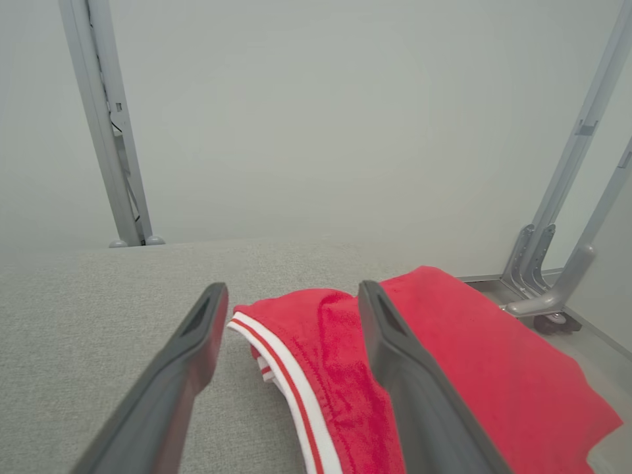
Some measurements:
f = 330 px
real distance the surface at (x=16, y=310) to the surface at (x=282, y=78):
554 mm
closer to viewer the surface at (x=16, y=310) vs the surface at (x=472, y=192):
The surface at (x=16, y=310)
the surface at (x=280, y=60) to the surface at (x=559, y=127) straight line:
646 mm
depth of the surface at (x=575, y=135):
788 mm
